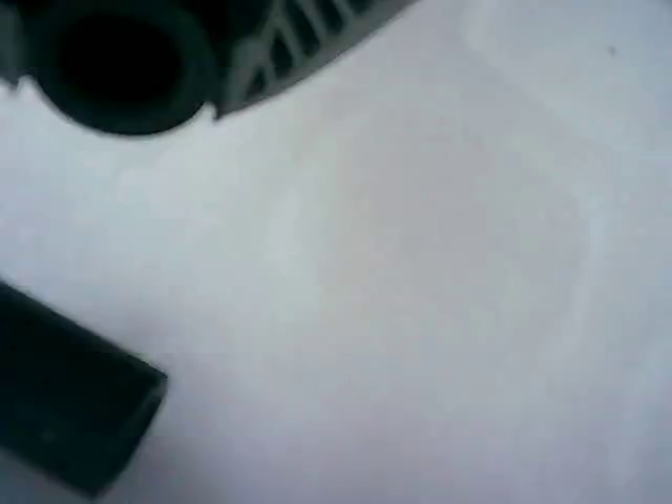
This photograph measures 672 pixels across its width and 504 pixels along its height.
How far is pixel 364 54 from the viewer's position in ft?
0.518

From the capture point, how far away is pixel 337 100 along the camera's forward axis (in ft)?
0.543

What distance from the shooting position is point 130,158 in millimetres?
178

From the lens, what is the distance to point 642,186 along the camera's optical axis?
17.4 cm

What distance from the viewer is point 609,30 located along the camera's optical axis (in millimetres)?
151

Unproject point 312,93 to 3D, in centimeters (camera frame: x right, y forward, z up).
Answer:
(-0.6, 16.5, 5.2)

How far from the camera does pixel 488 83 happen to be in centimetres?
16.1

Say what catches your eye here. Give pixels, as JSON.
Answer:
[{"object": "dark block", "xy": [63, 421]}]

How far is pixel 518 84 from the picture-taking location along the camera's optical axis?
0.527 ft

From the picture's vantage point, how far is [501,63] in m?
0.158
